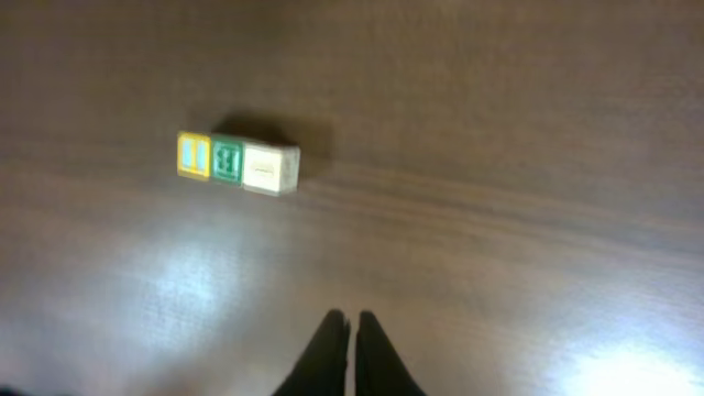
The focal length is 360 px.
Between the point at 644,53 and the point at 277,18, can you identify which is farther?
the point at 277,18

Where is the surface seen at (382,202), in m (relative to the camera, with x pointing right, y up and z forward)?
(0.025, -0.005, 0.266)

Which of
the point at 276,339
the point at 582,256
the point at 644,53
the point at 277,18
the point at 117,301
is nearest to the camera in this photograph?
the point at 644,53

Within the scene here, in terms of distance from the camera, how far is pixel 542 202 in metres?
0.23

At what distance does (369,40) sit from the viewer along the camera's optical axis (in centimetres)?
24.9

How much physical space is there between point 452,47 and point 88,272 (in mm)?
426

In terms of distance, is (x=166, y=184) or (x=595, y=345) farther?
(x=166, y=184)

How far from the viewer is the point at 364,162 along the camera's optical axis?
10.43 inches

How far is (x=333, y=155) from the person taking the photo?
0.892 ft

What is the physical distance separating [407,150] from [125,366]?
39.3 centimetres

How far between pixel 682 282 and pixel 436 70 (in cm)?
19.8

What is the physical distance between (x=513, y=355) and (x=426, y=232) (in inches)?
4.23

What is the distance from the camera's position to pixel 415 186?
10.08 inches

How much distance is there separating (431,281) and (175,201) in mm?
239

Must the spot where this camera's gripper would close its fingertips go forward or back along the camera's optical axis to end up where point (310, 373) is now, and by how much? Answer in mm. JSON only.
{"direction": "back", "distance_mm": 34}

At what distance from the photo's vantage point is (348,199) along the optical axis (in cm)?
27.4

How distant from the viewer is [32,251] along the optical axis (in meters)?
0.41

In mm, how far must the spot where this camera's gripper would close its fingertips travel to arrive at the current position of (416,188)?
173

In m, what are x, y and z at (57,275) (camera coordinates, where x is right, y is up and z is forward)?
(-0.335, -0.091, 0.406)

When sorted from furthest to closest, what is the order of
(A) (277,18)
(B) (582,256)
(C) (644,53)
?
(A) (277,18)
(B) (582,256)
(C) (644,53)

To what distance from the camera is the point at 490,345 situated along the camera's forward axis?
0.26 meters

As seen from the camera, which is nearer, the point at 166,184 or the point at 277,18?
the point at 277,18

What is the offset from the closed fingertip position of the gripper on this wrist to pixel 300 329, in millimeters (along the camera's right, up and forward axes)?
(-41, -80, 214)

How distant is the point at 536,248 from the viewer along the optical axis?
0.24m

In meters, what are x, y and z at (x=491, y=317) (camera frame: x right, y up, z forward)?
(0.102, -0.086, 0.254)

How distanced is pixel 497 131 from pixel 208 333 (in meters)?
0.31

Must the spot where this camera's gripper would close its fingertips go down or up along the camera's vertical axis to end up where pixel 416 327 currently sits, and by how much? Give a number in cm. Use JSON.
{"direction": "down", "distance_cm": 6.5}
